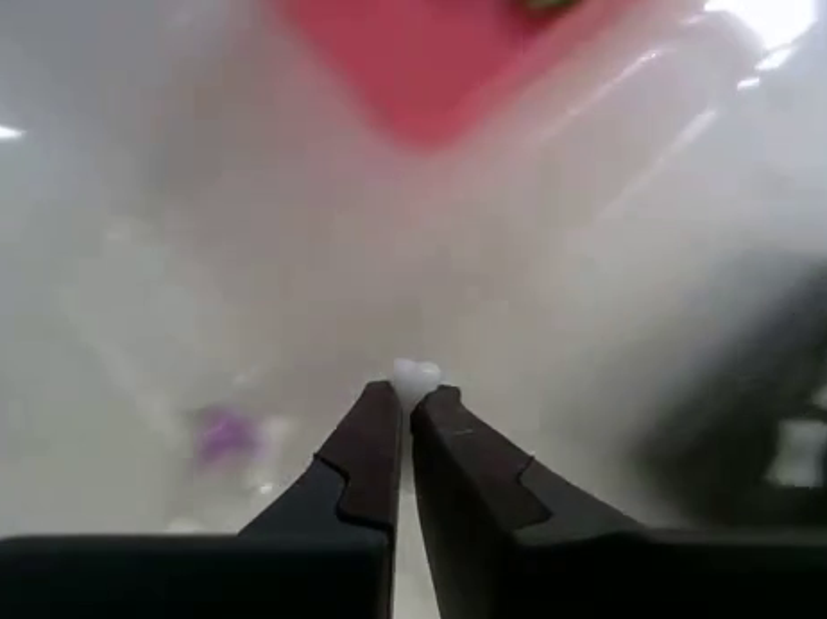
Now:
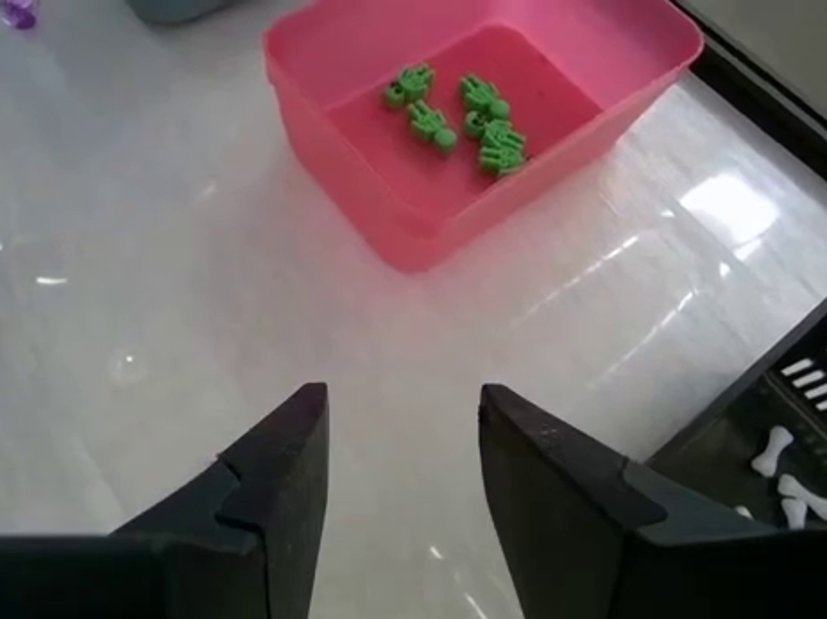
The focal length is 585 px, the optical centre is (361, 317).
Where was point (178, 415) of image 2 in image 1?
[149, 354]
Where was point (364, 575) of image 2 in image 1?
hidden
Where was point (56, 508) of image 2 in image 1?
[21, 473]
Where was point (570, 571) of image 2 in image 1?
on the gripper
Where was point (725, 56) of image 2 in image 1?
out of view
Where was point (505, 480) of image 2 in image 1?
on the gripper
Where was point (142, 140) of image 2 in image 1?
out of view
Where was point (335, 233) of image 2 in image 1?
[324, 100]
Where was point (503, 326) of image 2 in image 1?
[543, 215]
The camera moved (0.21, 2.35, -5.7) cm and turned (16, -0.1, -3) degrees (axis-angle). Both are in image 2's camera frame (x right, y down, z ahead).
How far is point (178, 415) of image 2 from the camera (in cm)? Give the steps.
In image 1: (149, 354)
Lens distortion: small
With the camera's turn undone = (149, 354) rotated by (-16, 0.1, 3) degrees = (132, 513)
Shift in y = 513 - 415 = 98 px
Pixels from centre = 513 - 317 = 196 px
Depth = (focal length * move down - pixels from centre * move ahead) / shift = (585 * 2.35 - 196 * (-5.7)) / 98 = (1374.75 - (-1117.2)) / 98 = 2491.95 / 98 = 25.4 cm
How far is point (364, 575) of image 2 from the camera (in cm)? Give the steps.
In image 1: hidden, so can't triangulate
Depth by eye ≈ 23.8 cm
